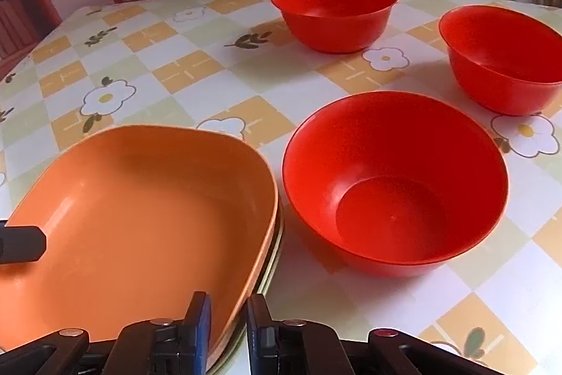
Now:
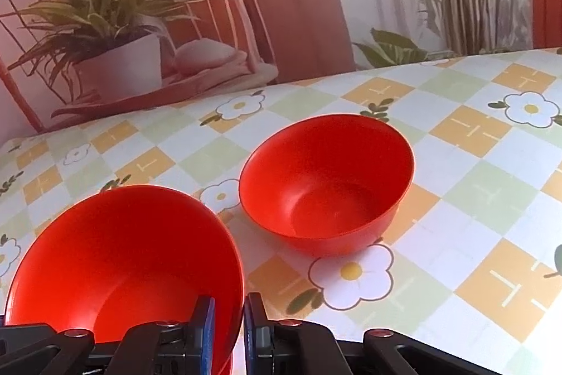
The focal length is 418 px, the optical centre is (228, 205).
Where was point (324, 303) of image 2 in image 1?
[511, 150]
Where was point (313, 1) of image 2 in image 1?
out of view
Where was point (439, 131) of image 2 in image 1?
hidden
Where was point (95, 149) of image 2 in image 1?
[213, 11]
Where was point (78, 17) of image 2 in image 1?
out of view
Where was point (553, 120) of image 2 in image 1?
out of view
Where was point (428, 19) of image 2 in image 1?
out of view
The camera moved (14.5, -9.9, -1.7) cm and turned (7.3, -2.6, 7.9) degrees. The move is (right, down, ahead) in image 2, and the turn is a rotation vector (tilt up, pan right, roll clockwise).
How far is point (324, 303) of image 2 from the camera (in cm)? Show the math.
In image 1: (511, 150)
Lens distortion: too large to triangulate
Estimated depth ≈ 25.7 cm
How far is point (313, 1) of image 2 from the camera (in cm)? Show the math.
In image 1: out of view, so can't triangulate
Estimated depth ≈ 50.2 cm
